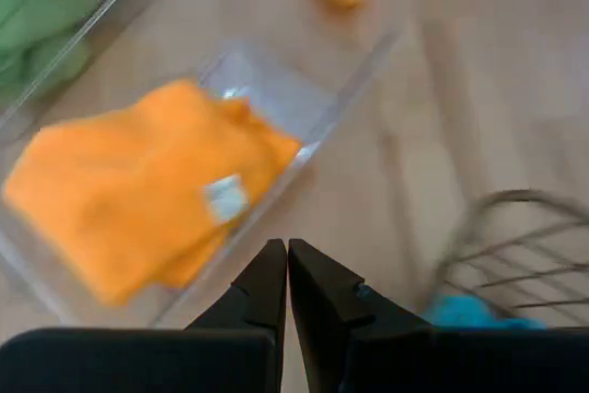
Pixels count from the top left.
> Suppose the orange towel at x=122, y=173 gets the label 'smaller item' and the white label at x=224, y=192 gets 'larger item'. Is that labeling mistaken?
Yes.
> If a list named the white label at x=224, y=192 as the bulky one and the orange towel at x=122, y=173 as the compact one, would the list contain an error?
Yes.
